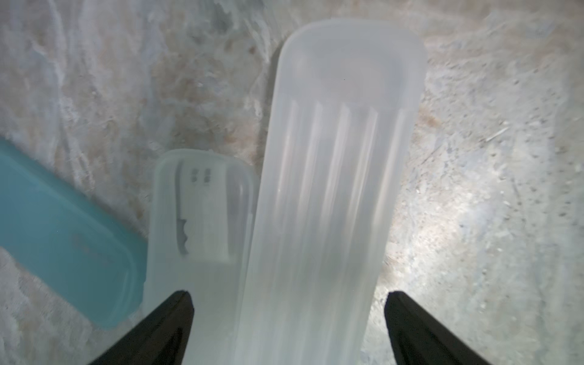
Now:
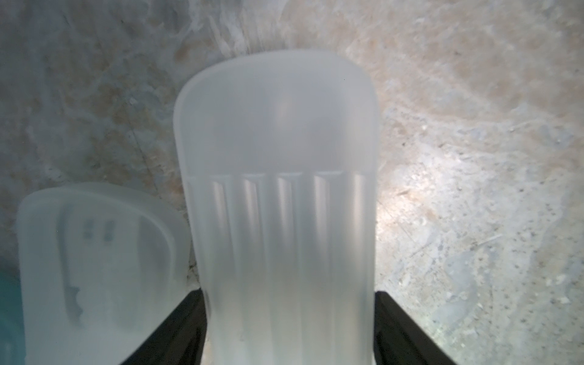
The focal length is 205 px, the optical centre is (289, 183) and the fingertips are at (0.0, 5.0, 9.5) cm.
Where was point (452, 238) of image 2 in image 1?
[459, 139]
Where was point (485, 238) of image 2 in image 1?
[492, 134]
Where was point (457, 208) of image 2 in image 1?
[456, 111]
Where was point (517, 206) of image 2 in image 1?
[516, 98]
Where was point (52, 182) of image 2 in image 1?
[151, 151]
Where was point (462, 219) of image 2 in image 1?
[464, 120]
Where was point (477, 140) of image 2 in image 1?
[460, 50]
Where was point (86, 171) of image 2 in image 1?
[171, 139]
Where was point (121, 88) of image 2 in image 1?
[193, 78]
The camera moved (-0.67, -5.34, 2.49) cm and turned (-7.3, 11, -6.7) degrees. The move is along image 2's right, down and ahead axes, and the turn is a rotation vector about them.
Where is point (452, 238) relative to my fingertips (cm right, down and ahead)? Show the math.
Same point in image 1: (459, 139)
Lens distortion: small
With the camera's turn undone = (459, 139) rotated by (7.3, -11, 6.7) degrees = (409, 135)
Shift in y = 135 - 238 = -103 px
Pixels from centre = 135 - 183 = -48 px
Depth = (focal length * move down - pixels from centre * move ahead) / shift = (205 * (-5.34) - (-48) * 2.49) / (-103) = (-1094.7 - (-119.52)) / (-103) = -975.18 / (-103) = 9.5 cm
Right of the camera = (x - centre x) * depth / focal length = (452 - 289) * 9.5 / 205 = 7.6 cm
Down from the camera = (y - centre y) * depth / focal length = (238 - 183) * 9.5 / 205 = 2.5 cm
From the fingertips = (right, down, depth) - fingertips = (7.6, 2.5, 9.5) - (0.0, 5.0, 9.5) = (7.6, -2.5, 0.0) cm
Is that point where the fingertips would close? no
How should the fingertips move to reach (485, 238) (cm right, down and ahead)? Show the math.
Same point in image 1: (492, 134)
Lens distortion: small
With the camera's turn undone = (492, 134) rotated by (7.3, -11, 6.7) degrees = (435, 134)
Shift in y = 134 - 238 = -104 px
Pixels from centre = 134 - 183 = -49 px
Depth = (focal length * move down - pixels from centre * move ahead) / shift = (205 * (-5.34) - (-49) * 2.49) / (-104) = (-1094.7 - (-122.01)) / (-104) = -972.69 / (-104) = 9.4 cm
Right of the camera ≈ 9.1 cm
Down from the camera ≈ 2.3 cm
From the fingertips = (right, down, depth) - fingertips = (9.1, 2.3, 9.4) - (0.0, 5.0, 9.5) = (9.1, -2.7, -0.1) cm
Is that point where the fingertips would close? no
